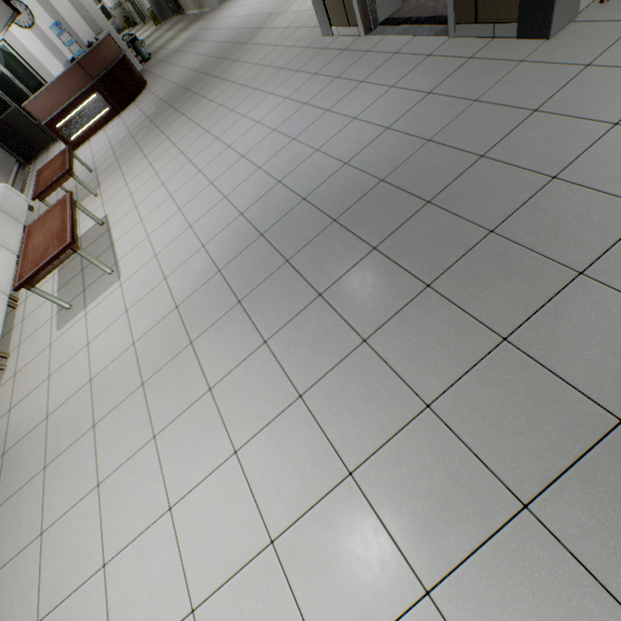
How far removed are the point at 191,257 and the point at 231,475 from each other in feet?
6.96

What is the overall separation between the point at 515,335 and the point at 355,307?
34.1 inches

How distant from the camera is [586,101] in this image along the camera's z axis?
80.7 inches

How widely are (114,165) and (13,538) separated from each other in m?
5.92

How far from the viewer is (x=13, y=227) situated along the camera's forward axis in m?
5.46

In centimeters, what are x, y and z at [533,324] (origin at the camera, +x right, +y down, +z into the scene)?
(108, 7, 151)

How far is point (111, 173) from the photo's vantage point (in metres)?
5.73

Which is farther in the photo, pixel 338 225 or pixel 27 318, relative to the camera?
pixel 27 318

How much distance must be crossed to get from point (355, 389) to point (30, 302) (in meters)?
4.82

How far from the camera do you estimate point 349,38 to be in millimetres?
4254

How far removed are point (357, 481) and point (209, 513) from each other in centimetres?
87

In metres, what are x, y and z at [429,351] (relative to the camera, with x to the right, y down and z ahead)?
(0.63, 0.22, 1.65)

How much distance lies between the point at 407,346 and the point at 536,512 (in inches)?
33.2

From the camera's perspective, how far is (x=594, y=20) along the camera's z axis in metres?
2.41

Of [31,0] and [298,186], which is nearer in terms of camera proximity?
[298,186]

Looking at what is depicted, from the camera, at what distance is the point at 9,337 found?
395 cm

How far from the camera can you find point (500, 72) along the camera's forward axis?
2566 millimetres

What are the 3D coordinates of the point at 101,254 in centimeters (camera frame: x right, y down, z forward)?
(-273, -73, 405)

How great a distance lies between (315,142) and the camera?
3232mm

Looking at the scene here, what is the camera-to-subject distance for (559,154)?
1.93 m

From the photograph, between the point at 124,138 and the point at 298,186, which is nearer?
the point at 298,186

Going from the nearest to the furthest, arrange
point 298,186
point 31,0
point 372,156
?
point 372,156
point 298,186
point 31,0

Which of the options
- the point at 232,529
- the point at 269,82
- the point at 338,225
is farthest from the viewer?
the point at 269,82
